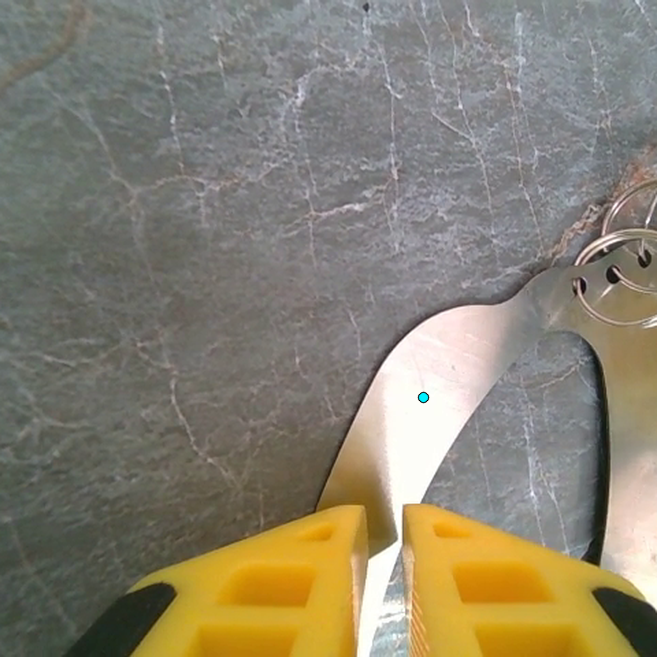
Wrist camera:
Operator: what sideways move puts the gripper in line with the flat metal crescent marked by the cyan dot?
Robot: Best guess: 0.007 meters to the right.
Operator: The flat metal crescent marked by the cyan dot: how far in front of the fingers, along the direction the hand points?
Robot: Estimated 0.015 meters.
